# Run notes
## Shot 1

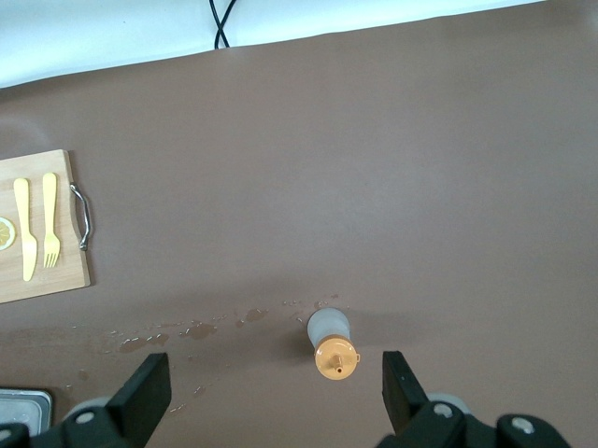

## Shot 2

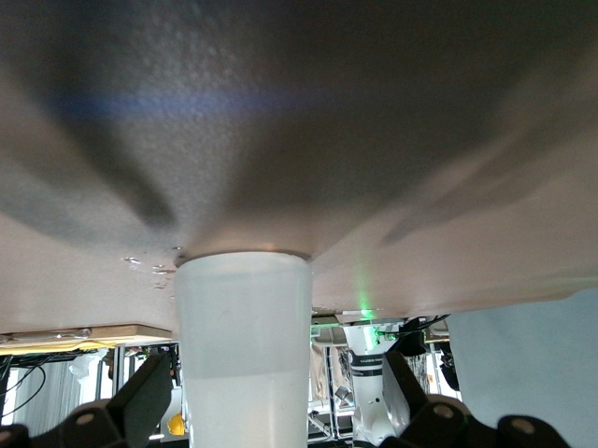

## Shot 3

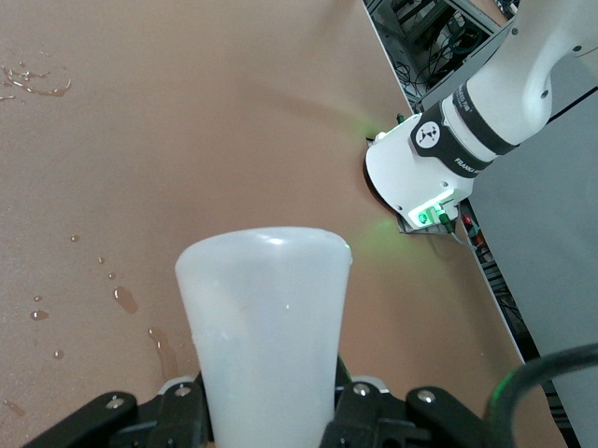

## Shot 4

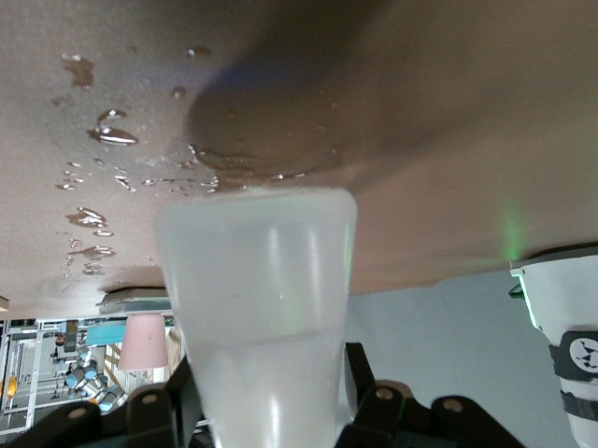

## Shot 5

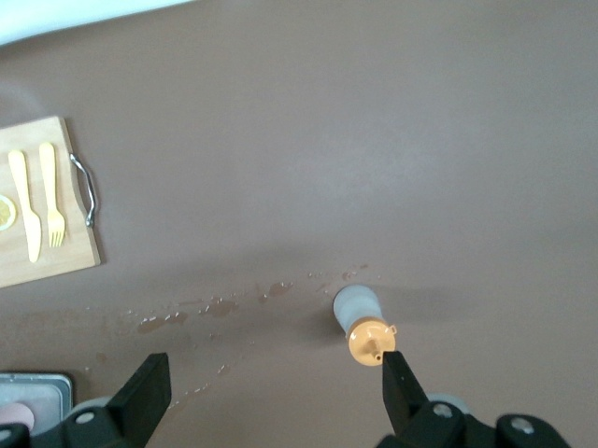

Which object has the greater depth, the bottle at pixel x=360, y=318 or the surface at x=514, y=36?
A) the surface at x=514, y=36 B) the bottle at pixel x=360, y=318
A)
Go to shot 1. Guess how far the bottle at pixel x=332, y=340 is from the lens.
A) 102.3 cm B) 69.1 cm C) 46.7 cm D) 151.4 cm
C)
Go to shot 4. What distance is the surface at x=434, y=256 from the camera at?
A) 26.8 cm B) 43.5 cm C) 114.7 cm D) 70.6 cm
B)
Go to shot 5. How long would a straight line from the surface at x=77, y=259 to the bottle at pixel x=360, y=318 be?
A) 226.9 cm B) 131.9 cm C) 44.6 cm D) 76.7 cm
C)
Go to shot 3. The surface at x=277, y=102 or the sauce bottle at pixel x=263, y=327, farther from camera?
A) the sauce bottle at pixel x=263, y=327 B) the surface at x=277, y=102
B)
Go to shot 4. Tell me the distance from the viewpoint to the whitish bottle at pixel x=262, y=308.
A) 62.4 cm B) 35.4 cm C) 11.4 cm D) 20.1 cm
C)
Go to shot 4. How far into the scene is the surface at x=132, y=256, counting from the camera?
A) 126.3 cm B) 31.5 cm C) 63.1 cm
B)
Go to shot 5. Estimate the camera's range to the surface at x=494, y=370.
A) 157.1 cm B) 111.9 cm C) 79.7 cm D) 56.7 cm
D)
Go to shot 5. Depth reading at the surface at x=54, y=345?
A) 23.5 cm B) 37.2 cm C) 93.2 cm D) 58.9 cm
D)
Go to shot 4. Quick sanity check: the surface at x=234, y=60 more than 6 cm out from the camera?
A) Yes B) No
A)
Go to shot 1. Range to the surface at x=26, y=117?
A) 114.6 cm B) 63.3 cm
B)
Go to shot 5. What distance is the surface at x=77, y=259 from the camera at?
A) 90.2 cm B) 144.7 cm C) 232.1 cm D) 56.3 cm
D)
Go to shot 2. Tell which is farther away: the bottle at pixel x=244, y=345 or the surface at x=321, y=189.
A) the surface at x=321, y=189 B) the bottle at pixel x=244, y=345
B)
